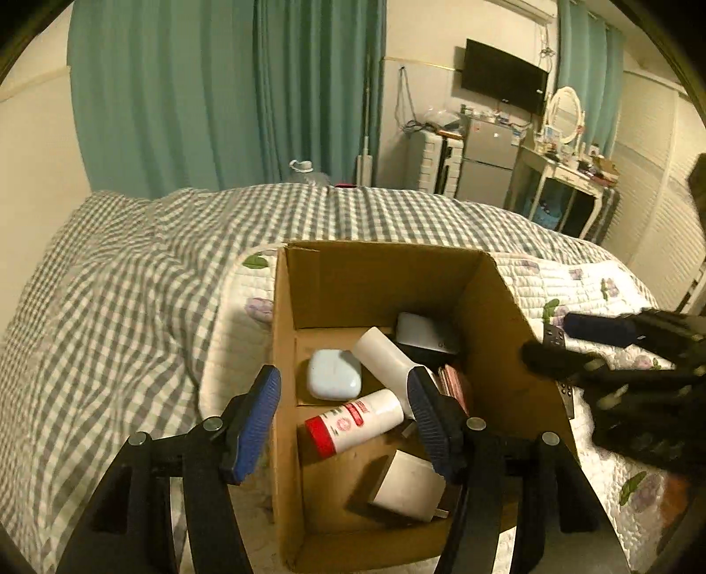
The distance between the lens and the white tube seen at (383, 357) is two hundred twenty-four millimetres.
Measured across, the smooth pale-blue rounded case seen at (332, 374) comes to forty-eight millimetres.
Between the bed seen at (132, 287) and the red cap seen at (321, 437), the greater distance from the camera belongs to the bed.
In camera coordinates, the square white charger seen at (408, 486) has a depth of one hundred sixty-six millimetres.
